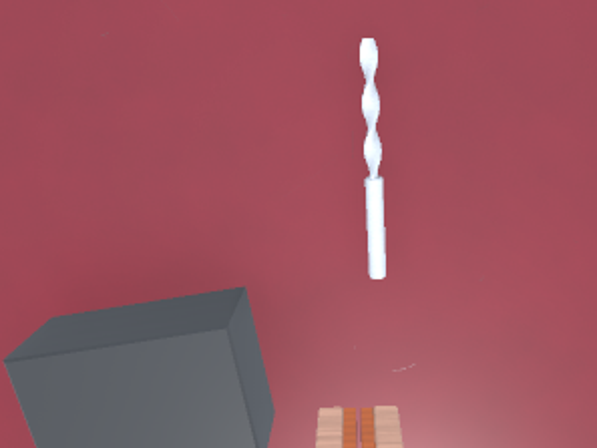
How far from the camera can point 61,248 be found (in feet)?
0.79

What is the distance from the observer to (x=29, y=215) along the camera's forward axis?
9.36 inches

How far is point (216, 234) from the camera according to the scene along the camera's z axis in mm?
234

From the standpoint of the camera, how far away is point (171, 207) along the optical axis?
23.3cm

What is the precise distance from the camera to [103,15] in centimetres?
21.9
